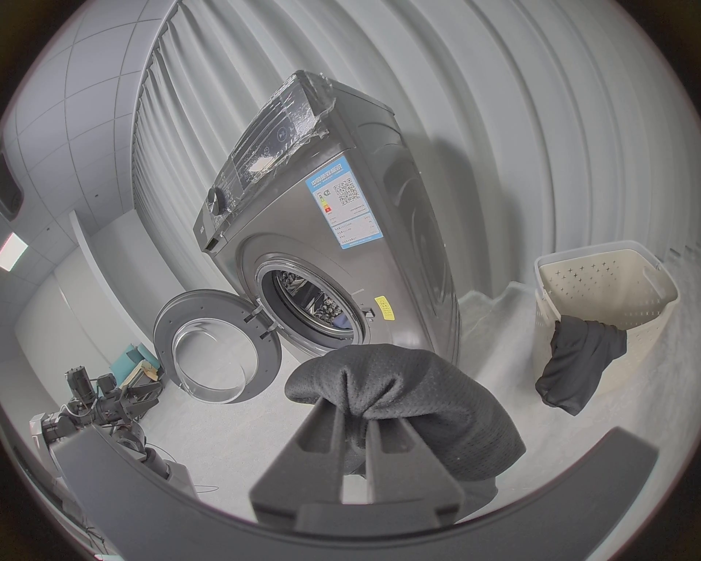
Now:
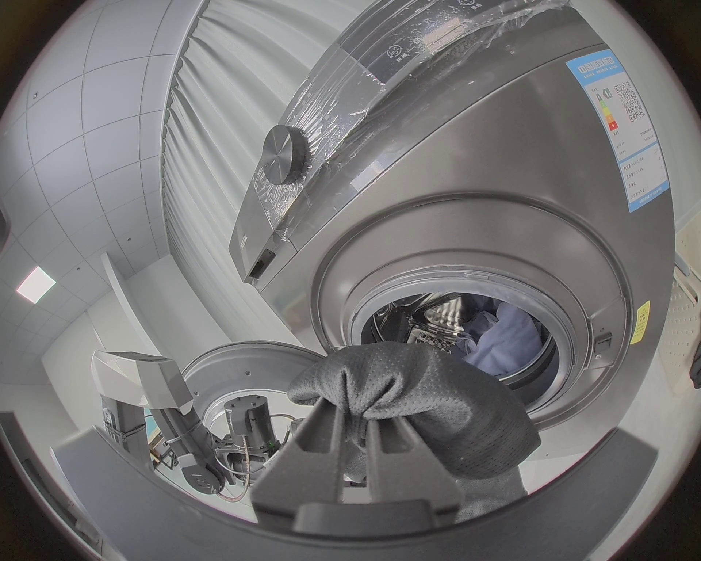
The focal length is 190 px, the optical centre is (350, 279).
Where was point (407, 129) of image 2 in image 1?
[255, 208]
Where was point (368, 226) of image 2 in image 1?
[252, 238]
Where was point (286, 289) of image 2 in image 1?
[225, 259]
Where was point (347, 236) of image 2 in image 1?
[245, 240]
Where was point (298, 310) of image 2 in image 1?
[231, 272]
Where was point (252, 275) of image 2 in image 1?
[207, 249]
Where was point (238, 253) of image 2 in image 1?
[199, 234]
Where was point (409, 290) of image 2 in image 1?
[271, 268]
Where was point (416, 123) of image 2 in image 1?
[257, 207]
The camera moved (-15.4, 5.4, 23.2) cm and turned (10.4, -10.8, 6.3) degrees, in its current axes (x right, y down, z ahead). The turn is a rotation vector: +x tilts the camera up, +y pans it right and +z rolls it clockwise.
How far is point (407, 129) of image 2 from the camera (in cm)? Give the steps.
Same point in image 1: (255, 208)
Lens distortion: too large to triangulate
Estimated depth ≈ 10.7 cm
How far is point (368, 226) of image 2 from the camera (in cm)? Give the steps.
Same point in image 1: (252, 238)
Lens distortion: too large to triangulate
Estimated depth ≈ 17.5 cm
